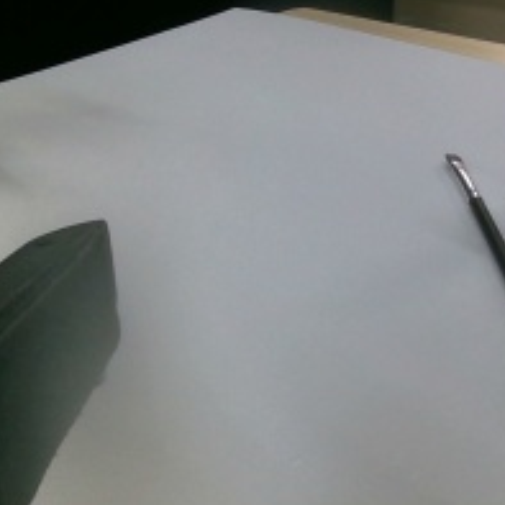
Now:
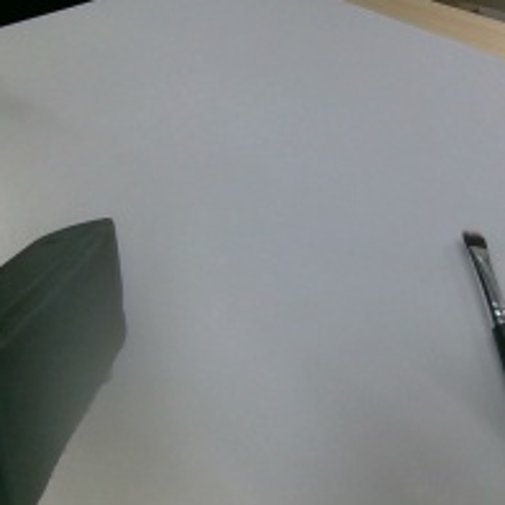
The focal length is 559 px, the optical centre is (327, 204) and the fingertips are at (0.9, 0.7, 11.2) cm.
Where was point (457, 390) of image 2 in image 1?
[447, 235]
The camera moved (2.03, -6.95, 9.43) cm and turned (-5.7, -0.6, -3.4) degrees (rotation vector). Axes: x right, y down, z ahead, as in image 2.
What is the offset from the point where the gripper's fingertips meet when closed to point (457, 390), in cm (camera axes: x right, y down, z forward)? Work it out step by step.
In image 1: (447, 235)
Lens distortion: small
With the camera's turn undone = (447, 235) rotated by (5.7, 0.6, 3.4) degrees = (453, 187)
Parallax in y = 187 - 390 = -203 px
Pixels from centre = 187 - 204 = -17 px
Depth = (focal length * move down - pixels from centre * move ahead) / parallax = (559 * (-6.95) - (-17) * 9.43) / (-203) = (-3885.05 - (-160.31)) / (-203) = -3724.74 / (-203) = 18.3 cm
Right of the camera = (x - centre x) * depth / focal length = (457 - 327) * 18.3 / 559 = 4.3 cm
Down from the camera = (y - centre y) * depth / focal length = (390 - 204) * 18.3 / 559 = 6.1 cm
Offset = (right, down, depth) - fingertips = (4.3, 6.1, 18.3) - (0.9, 0.7, 11.2) = (3.4, 5.4, 7.1) cm
Would the fingertips close on that exact spot? no
